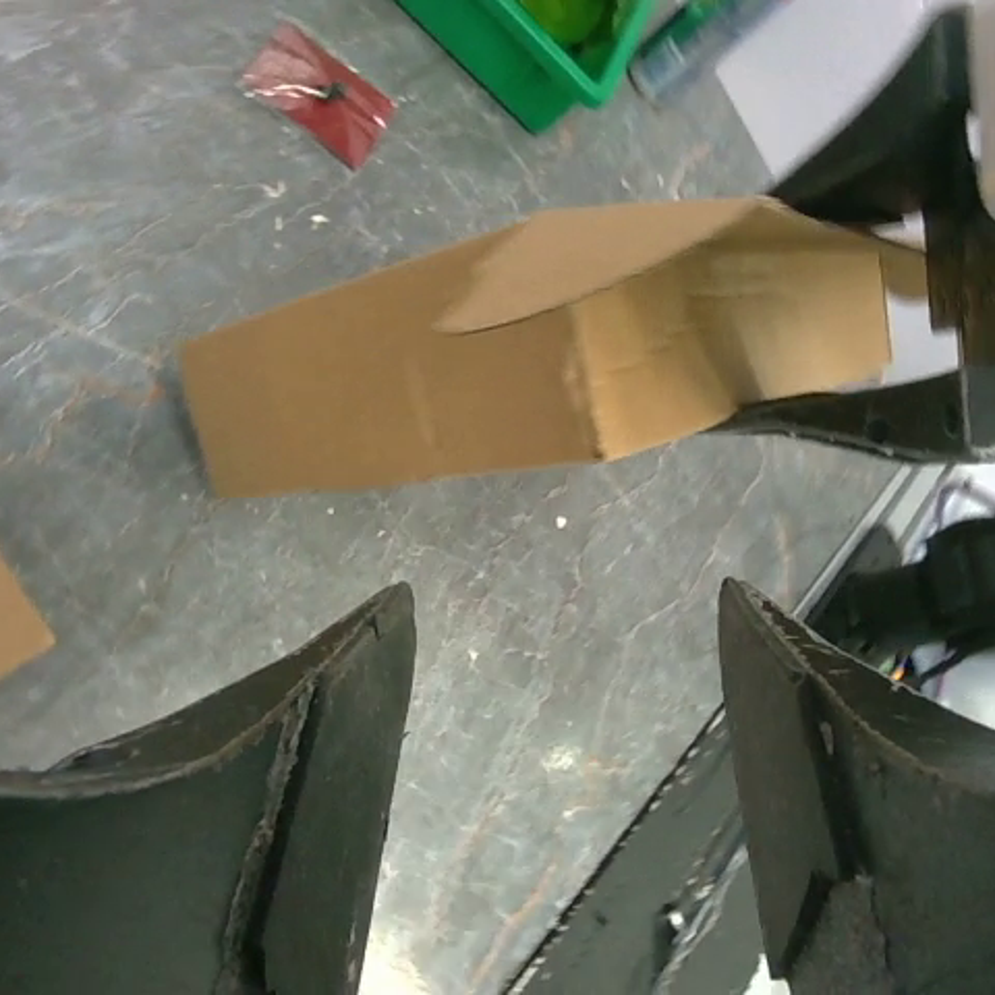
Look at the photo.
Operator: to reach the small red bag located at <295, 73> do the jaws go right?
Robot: Nope.
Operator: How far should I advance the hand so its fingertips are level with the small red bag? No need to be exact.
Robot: 37 centimeters.
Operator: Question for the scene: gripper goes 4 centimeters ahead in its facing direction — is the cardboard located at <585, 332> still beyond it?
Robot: Yep.
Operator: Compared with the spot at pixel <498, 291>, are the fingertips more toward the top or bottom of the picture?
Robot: Bottom.
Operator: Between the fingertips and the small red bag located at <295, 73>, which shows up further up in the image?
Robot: The small red bag located at <295, 73>.
